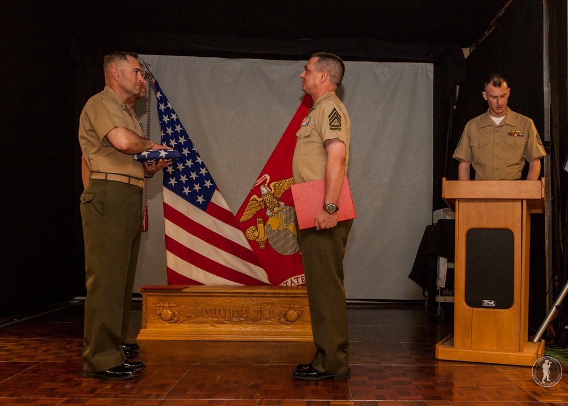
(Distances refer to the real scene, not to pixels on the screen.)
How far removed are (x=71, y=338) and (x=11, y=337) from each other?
393 millimetres

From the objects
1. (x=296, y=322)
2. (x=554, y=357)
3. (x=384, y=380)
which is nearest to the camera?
(x=384, y=380)

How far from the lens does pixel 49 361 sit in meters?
2.63

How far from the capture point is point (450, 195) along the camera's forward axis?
274 centimetres

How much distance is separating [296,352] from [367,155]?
8.24 ft

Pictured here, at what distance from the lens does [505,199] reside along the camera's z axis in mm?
2713

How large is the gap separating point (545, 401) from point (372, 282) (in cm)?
282

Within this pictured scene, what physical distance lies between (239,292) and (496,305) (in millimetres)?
1561

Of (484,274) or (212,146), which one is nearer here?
(484,274)

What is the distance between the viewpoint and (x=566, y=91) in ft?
10.4

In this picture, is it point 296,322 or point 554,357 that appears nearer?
point 554,357

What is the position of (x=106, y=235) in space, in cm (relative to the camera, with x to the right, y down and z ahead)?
(-84, 16, 237)

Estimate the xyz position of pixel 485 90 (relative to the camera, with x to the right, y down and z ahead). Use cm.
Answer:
(125, -69, 309)

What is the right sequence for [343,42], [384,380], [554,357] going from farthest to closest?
1. [343,42]
2. [554,357]
3. [384,380]

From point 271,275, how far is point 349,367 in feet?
5.16

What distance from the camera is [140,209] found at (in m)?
2.56

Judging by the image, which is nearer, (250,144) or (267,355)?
(267,355)

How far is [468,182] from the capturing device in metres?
2.72

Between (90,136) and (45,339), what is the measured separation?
1512 mm

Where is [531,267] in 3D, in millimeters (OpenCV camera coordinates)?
(1771, 460, 3568)

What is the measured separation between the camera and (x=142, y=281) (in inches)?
191

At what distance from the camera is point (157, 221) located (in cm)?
484

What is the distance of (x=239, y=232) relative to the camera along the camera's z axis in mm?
3793
